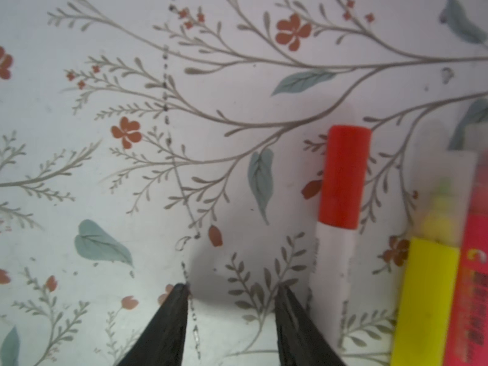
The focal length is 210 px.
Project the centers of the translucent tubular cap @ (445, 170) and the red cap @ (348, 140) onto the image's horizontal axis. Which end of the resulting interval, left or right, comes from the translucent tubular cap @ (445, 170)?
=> Right
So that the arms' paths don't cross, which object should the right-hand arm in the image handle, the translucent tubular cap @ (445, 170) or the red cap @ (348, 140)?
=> The translucent tubular cap
